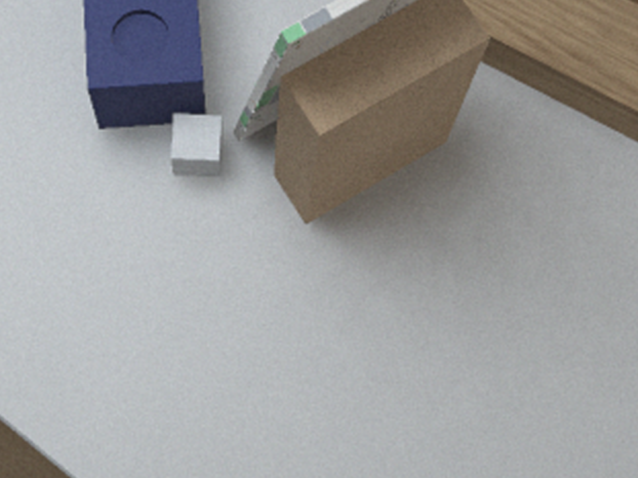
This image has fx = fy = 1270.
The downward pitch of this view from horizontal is 73 deg.
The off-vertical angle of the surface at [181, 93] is 1 deg.
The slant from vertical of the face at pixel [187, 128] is 90 deg.
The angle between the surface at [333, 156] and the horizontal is 90 deg.
